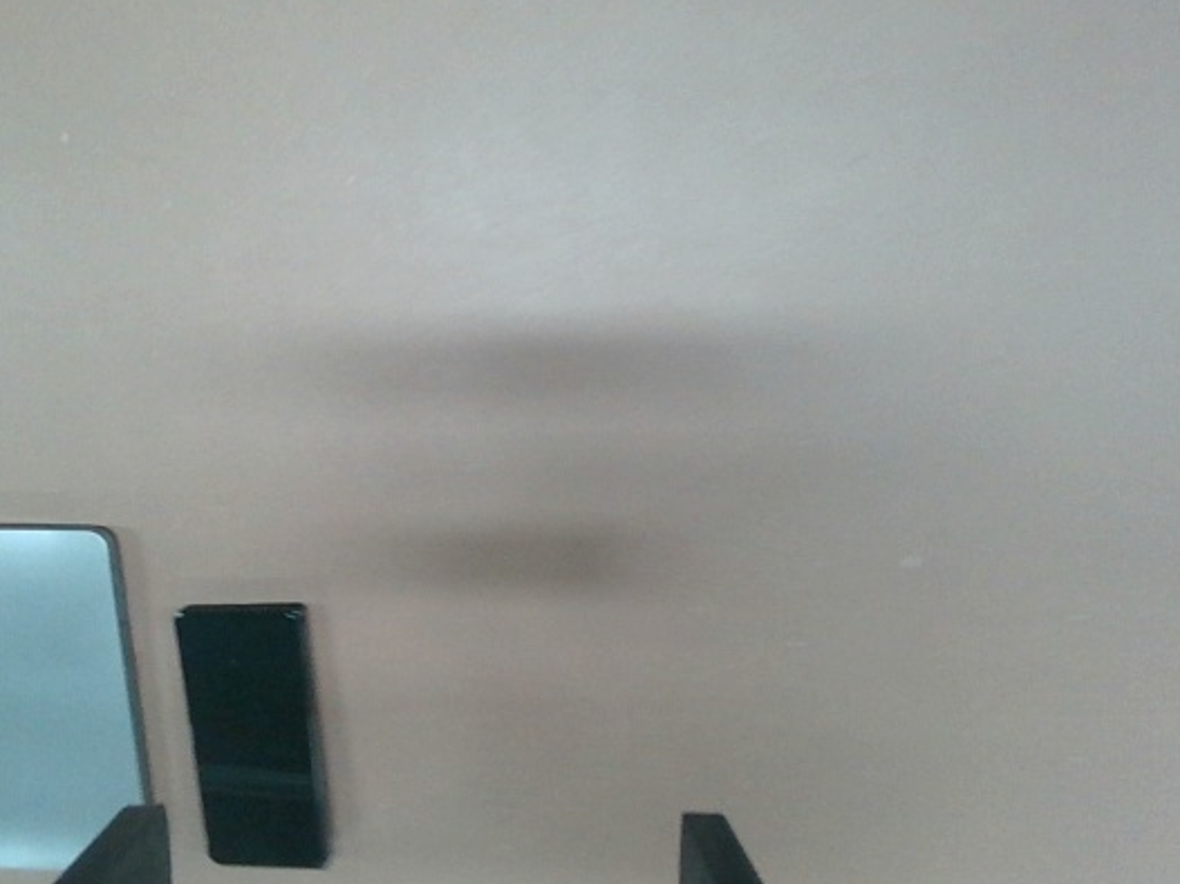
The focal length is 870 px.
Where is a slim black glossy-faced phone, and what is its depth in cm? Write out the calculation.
Position in the image: (249, 681)
Endpoints: (192, 744), (319, 729)
Size in the image = √((319 − 192)² + (744 − 729)²) = 128 px
True size ≈ 7.4 cm
Depth = focal length × true size ÷ size in the image = 870 × 7.4 ÷ 128 = 50.3 cm
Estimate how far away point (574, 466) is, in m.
0.431
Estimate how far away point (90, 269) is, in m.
0.423
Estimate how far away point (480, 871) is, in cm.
50.0
